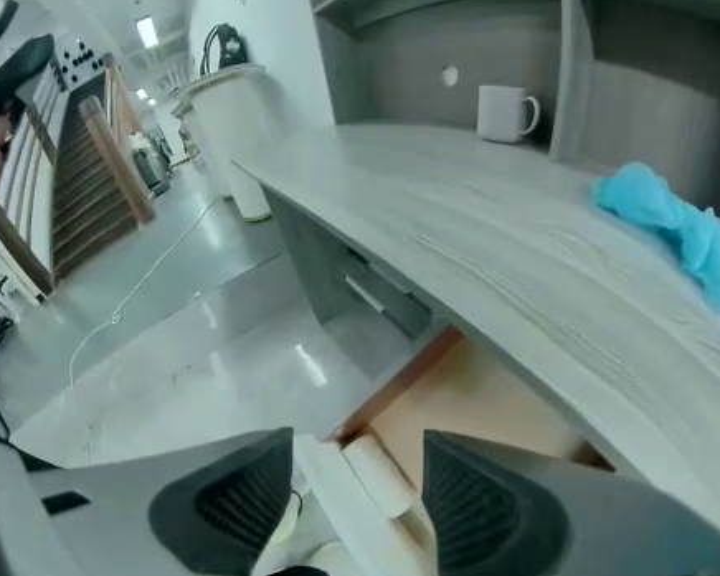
Query: What's the range from the camera to the spot at (524, 400)? (in inches) Roughly is fine. Use a full sentence.
Result: Seen from the camera, the spot at (524, 400) lies at a depth of 8 inches.
Query: From the camera's viewpoint, is the desk at (483, 217) closer in than the spot at (527, 309)?
Result: nope
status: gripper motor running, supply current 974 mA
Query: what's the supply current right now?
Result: the supply current is 974 mA.
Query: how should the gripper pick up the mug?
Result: grip it gently by the handle and keep it upright
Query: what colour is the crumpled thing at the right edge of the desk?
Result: bright light blue
Query: Looking at this photo, what's the depth of the white mug at (502, 111)? (in inches) Roughly is fine. Use a full sentence.
Result: From the viewpoint of this photo, the white mug at (502, 111) is 13 inches away.
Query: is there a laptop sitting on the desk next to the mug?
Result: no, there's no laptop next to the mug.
